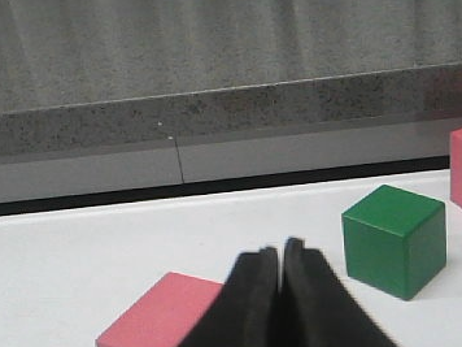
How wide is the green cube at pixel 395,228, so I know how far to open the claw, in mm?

About 71 mm

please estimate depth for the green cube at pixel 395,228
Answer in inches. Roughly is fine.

About 15 in

